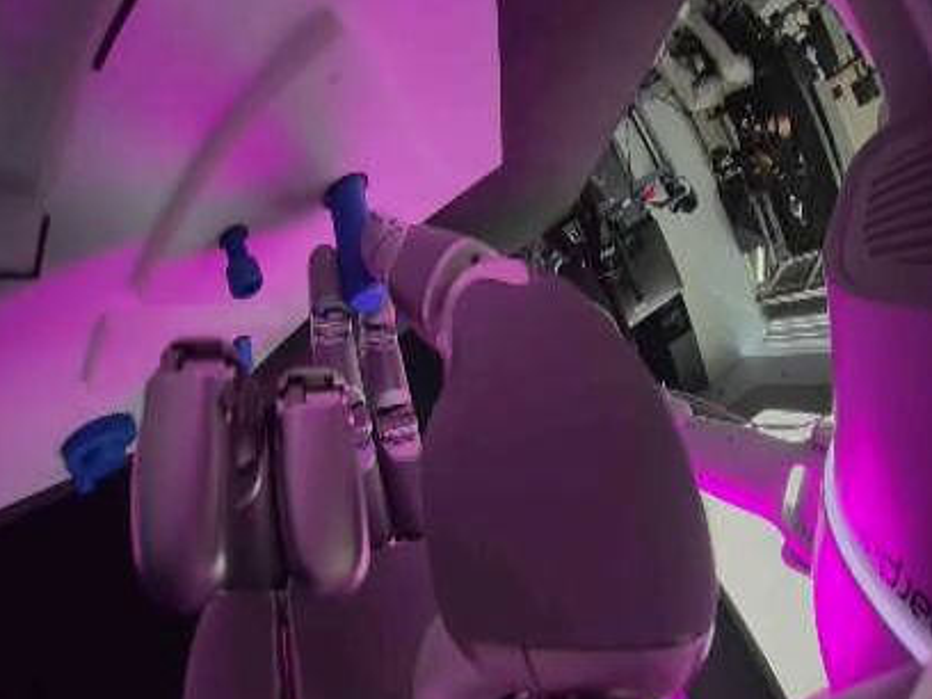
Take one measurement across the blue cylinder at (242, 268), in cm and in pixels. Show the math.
Real span ~ 2.3 cm
Edge pixels: (234, 227), (248, 297)
Span in the image = sqrt((248 - 234)**2 + (297 - 227)**2) = 71 px
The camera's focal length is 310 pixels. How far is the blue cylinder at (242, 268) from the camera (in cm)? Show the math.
Distance = focal length * real span / span in the image = 310 * 2.3 / 71 = 10.0 cm
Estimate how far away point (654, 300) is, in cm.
123.8
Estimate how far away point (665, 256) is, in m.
1.189
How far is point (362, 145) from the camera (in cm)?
11.1
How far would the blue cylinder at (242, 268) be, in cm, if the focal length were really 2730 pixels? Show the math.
Distance = focal length * real span / span in the image = 2730 * 2.3 / 71 = 88.4 cm
